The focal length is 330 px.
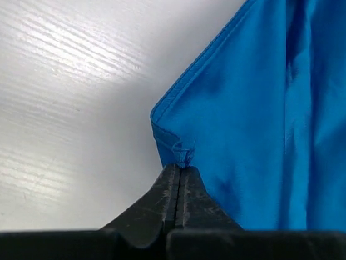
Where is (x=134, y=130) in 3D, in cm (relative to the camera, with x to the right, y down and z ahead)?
(-2.9, 0.1, 24.7)

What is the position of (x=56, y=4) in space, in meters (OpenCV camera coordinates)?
(-0.080, -0.086, 0.229)

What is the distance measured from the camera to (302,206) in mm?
262

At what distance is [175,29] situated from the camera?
0.797 ft

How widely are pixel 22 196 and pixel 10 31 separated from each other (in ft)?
0.38

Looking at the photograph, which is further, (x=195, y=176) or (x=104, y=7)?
(x=104, y=7)

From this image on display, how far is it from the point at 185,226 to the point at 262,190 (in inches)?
7.25

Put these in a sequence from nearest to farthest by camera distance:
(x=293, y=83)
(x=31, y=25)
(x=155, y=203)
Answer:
(x=155, y=203), (x=31, y=25), (x=293, y=83)

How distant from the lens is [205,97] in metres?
0.23

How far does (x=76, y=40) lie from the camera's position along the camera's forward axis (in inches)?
9.21

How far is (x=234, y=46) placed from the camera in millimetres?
235

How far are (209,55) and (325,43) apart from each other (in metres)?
0.10

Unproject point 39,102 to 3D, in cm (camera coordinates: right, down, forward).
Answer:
(-9.3, -1.9, 23.5)

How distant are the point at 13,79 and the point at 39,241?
0.22 meters

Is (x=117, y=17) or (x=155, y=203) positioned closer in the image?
(x=155, y=203)

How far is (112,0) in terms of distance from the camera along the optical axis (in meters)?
0.23

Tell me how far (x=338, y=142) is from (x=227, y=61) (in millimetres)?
121

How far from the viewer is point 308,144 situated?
26.0 centimetres

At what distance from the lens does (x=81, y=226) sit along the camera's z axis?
0.25 m

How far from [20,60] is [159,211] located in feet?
0.61

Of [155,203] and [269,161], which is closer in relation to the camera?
[155,203]

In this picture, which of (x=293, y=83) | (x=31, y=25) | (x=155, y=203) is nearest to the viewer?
(x=155, y=203)

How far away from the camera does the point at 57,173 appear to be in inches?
9.53
